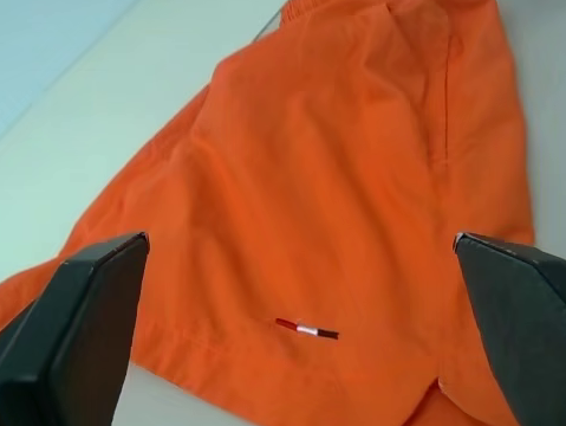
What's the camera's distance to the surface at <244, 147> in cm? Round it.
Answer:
The surface at <244, 147> is at a depth of 31 cm.
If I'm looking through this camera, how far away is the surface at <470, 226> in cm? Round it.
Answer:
From the lens, the surface at <470, 226> is about 22 cm away.
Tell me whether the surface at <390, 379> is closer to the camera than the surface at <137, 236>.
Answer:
No
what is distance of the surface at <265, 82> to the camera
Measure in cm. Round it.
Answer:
The camera sees the surface at <265, 82> at a depth of 32 cm.
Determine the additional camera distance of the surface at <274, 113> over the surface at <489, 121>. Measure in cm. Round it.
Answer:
The range offset of the surface at <274, 113> beyond the surface at <489, 121> is 6 cm.
